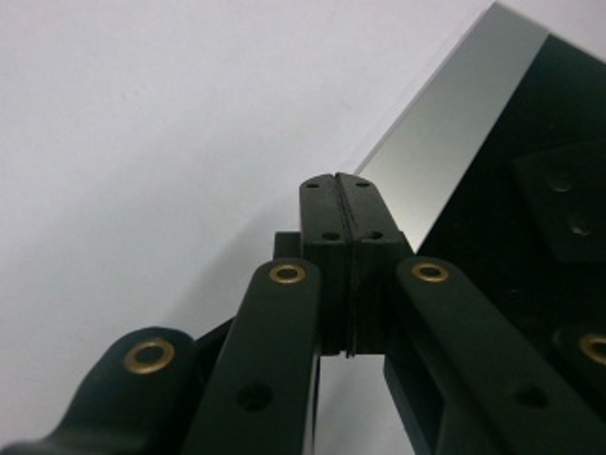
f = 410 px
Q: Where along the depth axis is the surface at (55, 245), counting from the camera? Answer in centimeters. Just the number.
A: 11.9
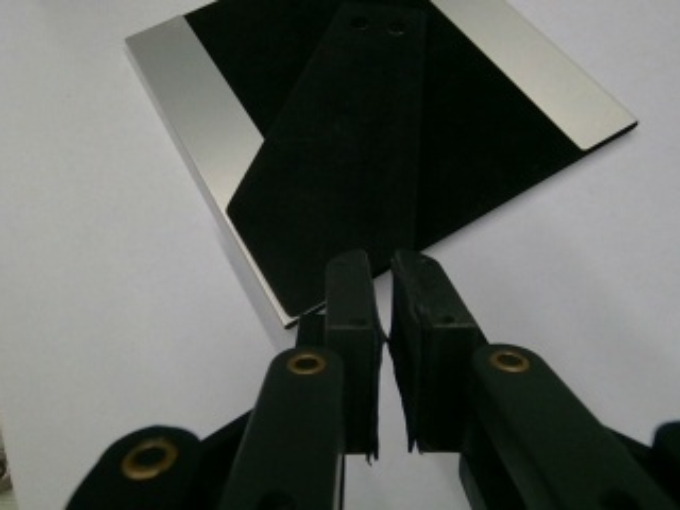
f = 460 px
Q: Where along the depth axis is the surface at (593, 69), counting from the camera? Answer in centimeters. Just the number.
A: 20.1
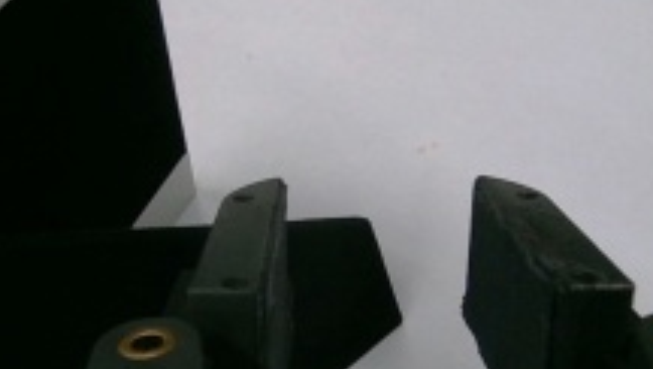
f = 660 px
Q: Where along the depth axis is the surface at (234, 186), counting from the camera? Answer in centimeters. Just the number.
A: 24.8
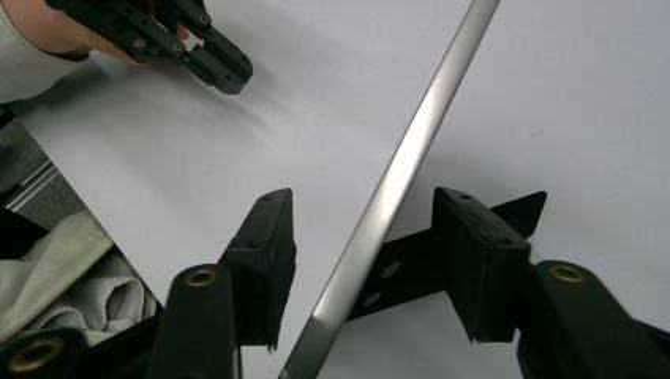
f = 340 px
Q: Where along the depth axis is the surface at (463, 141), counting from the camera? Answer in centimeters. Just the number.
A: 24.3
